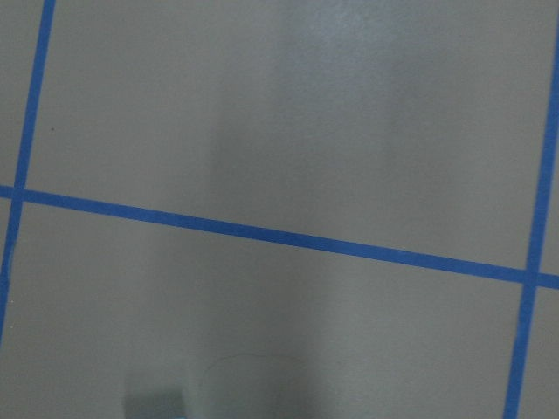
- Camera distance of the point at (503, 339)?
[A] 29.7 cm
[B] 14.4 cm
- A
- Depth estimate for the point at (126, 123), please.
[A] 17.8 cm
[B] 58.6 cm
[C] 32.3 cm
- C
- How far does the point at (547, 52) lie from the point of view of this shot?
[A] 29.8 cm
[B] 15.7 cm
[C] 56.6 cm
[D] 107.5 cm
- A
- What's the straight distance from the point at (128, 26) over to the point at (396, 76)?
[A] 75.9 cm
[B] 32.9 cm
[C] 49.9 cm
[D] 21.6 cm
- D
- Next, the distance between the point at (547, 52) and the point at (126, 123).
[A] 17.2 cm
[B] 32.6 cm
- B
